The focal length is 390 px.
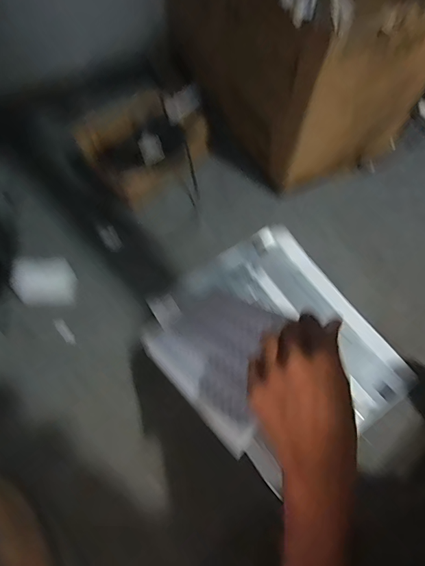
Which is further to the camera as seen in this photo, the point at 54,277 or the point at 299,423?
the point at 54,277

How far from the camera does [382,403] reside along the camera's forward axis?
22.87 inches

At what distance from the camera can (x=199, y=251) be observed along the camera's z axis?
0.69 m

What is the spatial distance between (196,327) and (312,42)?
15.92 inches

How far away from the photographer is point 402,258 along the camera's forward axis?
2.400 feet

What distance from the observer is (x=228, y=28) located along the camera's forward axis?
0.65 m

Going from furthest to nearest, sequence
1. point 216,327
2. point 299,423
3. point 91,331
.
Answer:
point 91,331, point 216,327, point 299,423

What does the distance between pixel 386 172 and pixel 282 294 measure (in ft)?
1.24

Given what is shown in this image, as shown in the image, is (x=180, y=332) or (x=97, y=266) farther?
(x=97, y=266)

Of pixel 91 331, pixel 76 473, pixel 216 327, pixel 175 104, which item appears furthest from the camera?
pixel 175 104

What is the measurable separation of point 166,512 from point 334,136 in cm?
64.6

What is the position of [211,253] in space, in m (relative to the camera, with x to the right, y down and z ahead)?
(-0.002, -0.052, 0.700)

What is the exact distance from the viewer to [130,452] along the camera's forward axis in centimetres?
53.7

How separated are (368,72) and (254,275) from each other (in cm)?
35.0

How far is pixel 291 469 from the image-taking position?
0.939ft

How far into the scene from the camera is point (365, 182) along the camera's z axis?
0.79 meters

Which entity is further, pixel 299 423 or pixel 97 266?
pixel 97 266

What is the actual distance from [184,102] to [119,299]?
0.41 metres

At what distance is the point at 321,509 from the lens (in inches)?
10.93

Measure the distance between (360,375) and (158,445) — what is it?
32.2cm

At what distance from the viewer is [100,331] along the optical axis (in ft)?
2.02

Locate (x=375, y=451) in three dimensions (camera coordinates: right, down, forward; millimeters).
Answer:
(225, 233, 537)

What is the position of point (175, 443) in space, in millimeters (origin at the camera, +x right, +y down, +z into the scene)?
(-52, 227, 548)
